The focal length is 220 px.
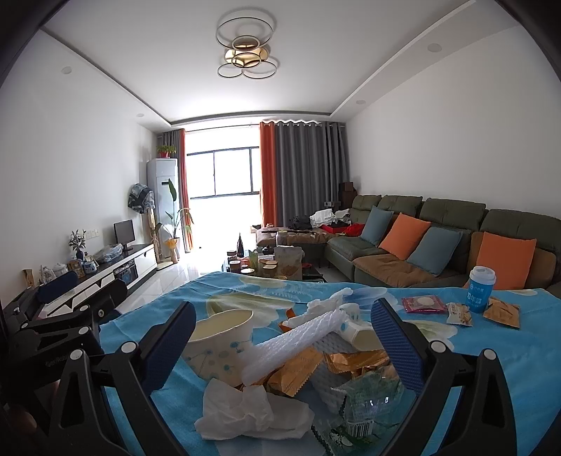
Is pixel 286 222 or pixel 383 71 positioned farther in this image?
pixel 286 222

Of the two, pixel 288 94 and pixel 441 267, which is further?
pixel 288 94

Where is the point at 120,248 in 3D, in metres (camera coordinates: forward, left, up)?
(2.042, 1.940, -0.059)

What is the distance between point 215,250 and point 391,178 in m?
3.159

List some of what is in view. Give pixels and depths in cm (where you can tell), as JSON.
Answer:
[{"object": "paper cup", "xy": [221, 340], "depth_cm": 18.0}, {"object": "counter", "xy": [479, 380]}]

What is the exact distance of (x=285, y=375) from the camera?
0.169 m

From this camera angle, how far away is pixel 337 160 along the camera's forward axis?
12.316ft

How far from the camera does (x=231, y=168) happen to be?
3.922m

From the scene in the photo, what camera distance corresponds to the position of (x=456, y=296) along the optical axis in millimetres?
319

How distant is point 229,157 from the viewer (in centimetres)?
384.5

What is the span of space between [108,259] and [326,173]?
12.082 feet

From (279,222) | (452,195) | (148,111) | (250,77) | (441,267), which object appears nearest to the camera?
(441,267)

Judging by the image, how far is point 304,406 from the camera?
152mm

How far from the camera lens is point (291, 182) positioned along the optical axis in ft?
12.302

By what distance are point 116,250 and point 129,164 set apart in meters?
1.392

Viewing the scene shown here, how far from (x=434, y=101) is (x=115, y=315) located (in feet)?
8.864

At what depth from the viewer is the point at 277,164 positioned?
144.30 inches

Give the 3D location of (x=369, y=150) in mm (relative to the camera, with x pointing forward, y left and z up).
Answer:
(2956, -1350, 1450)
